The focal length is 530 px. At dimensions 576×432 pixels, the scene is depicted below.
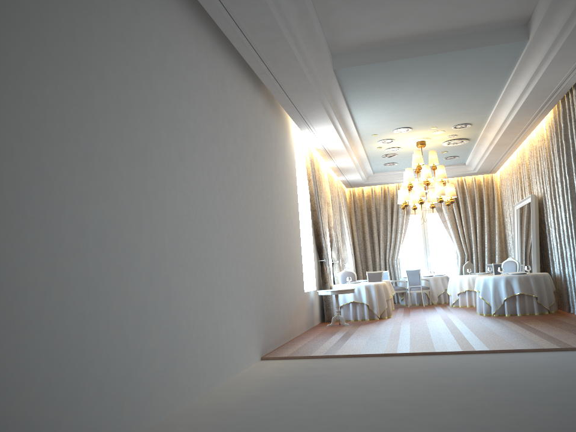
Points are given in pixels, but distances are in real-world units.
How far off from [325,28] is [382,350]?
4599 mm

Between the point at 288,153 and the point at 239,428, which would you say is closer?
the point at 239,428

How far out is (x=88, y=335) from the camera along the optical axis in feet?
11.7

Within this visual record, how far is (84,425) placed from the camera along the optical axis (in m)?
3.44

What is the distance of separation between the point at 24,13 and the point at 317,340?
22.9 feet

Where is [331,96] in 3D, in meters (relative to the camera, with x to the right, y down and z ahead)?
(0.77, -2.14, 9.47)

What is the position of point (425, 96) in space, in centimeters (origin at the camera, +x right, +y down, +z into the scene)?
(259, -227, 1006)

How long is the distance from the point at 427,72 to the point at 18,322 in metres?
7.62

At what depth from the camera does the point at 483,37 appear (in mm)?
7979

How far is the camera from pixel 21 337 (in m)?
2.96

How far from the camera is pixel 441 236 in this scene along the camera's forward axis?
24.5 metres

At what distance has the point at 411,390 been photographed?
4993 mm

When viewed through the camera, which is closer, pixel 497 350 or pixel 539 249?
pixel 497 350

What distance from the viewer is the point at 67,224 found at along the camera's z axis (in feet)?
11.3

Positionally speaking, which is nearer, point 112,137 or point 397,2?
point 112,137

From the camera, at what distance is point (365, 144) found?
44.5ft

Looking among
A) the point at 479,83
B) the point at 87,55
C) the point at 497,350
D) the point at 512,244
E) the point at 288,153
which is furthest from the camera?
the point at 512,244

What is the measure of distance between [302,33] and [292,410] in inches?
186

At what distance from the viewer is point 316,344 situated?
27.7ft

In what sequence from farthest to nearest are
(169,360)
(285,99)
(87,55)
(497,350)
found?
(285,99) → (497,350) → (169,360) → (87,55)

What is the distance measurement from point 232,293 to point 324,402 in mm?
2165

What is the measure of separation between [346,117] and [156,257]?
7088mm

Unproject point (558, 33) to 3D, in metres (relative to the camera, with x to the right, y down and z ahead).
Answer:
(3.66, -2.47, 7.21)
